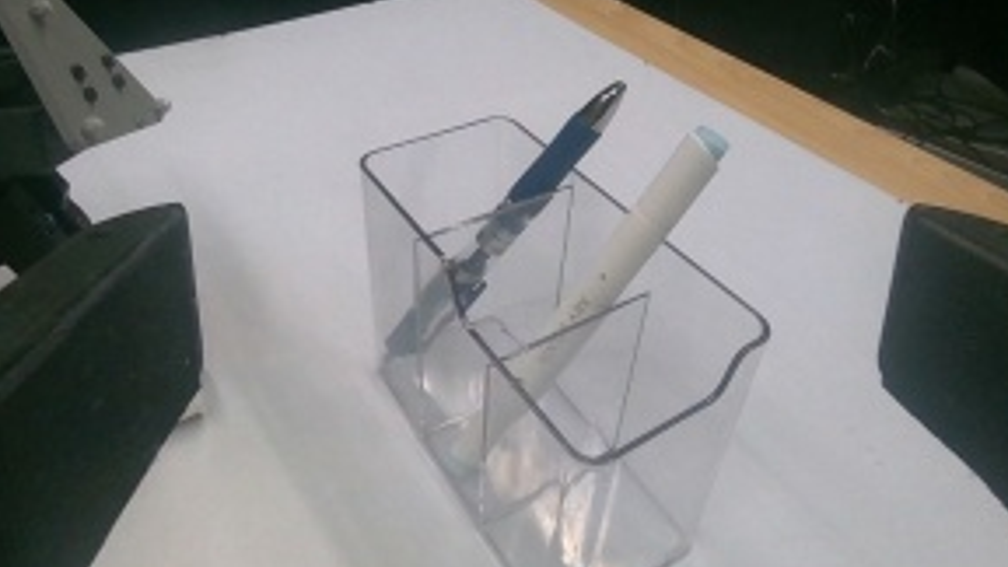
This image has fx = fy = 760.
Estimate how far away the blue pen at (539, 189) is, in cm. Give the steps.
Physical size: about 11.4 cm
Opposite edges: (400, 351), (622, 94)
Size in the image = sqrt((622 - 400)^2 + (351 - 94)^2) = 340 px
Depth = focal length * physical size / size in the image = 760 * 11.4 / 340 = 25.5 cm
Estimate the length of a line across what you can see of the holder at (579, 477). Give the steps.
Physical size: about 15.2 cm
Opposite edges: (432, 133), (691, 532)
Size in the image = sqrt((691 - 432)^2 + (532 - 133)^2) = 476 px
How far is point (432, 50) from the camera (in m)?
0.560
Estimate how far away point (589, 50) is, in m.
0.565
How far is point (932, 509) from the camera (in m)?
0.260
